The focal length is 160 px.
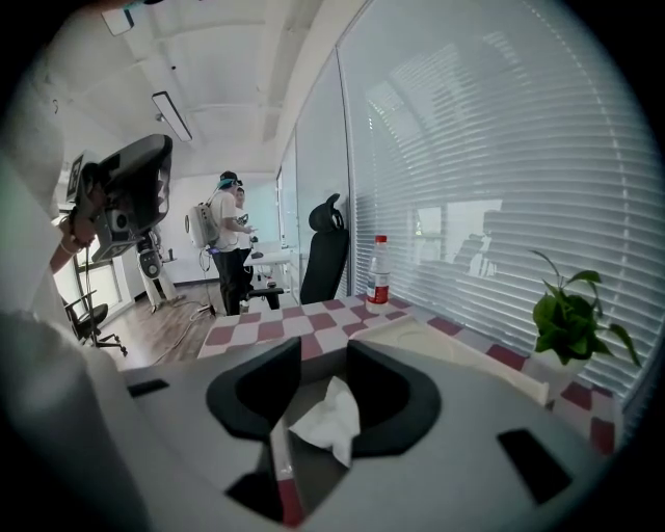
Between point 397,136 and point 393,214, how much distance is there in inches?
11.67

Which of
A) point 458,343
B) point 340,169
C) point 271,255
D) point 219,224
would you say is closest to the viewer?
point 458,343

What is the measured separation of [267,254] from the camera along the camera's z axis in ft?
6.41

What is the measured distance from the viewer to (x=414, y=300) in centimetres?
51.2

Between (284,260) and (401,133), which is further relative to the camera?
(284,260)

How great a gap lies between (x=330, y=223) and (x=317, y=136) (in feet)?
2.87

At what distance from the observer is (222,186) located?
4.506 feet

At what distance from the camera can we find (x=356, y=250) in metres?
0.80

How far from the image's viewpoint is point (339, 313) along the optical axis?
1.537ft

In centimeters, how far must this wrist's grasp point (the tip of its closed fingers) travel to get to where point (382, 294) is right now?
36.8

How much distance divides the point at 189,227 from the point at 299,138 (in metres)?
1.46

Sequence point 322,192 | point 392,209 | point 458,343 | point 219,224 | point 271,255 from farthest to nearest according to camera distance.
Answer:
point 271,255, point 219,224, point 322,192, point 392,209, point 458,343

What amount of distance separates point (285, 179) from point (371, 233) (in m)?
2.23

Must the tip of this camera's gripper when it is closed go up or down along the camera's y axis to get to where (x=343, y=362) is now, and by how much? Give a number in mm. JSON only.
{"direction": "down", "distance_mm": 104}

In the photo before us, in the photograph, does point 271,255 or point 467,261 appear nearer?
point 467,261

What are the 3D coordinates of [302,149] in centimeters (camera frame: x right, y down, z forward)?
(-22.6, -116.8, 138.3)

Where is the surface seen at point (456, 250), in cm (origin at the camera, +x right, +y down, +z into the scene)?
(36.4, -3.5, 35.9)

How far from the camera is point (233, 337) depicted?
1.090ft

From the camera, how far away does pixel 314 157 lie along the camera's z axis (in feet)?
3.76

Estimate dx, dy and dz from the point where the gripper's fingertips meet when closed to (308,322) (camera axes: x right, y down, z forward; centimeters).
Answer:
(-4.0, 11.0, 31.1)

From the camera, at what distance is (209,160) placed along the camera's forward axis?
2743 millimetres

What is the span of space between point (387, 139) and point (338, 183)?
16.08 inches

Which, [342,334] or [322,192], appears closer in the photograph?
[342,334]

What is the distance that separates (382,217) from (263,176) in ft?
12.07

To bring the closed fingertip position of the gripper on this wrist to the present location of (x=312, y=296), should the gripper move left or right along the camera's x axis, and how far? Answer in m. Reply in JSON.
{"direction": "left", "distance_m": 0.064}

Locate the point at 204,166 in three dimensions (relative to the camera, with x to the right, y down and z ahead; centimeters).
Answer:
(-278.6, -223.7, 273.5)

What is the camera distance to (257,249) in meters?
2.05
